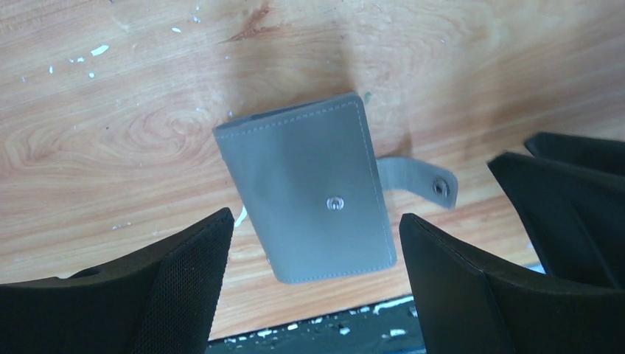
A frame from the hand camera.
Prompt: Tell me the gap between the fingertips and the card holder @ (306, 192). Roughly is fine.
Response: 2 centimeters

